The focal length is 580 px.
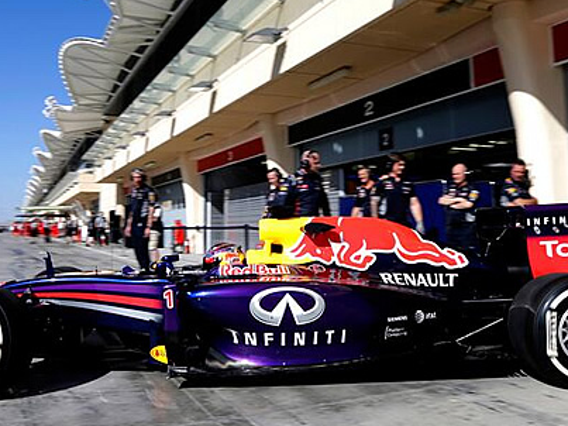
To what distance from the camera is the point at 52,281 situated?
3.75 meters

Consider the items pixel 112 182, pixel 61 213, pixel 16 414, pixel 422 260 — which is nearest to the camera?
pixel 16 414

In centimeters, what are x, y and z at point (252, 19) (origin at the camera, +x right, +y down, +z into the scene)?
(-73, -456, 1337)

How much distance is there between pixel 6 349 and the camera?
127 inches

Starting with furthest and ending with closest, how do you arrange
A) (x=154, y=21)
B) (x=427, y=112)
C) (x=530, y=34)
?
(x=154, y=21)
(x=427, y=112)
(x=530, y=34)

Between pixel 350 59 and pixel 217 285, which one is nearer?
pixel 217 285

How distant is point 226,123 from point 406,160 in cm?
727

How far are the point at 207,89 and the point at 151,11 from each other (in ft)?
23.0

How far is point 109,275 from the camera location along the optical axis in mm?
3828

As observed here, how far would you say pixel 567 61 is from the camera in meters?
8.01

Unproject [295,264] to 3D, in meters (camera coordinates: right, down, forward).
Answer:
(0.08, 0.37, 4.30)

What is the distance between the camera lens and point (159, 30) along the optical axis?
79.2ft

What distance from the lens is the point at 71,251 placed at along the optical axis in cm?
2178

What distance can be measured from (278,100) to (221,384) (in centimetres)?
1122

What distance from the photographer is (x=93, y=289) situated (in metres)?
3.68

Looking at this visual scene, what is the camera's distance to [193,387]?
11.9ft

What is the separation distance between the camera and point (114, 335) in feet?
12.3

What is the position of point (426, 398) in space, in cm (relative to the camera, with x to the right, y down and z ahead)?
(79, 103, 337)

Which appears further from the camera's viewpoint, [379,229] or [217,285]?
[379,229]

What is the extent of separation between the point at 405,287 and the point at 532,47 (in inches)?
226

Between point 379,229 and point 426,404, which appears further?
point 379,229

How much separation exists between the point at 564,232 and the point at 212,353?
2664 millimetres

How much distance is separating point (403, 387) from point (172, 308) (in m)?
1.47
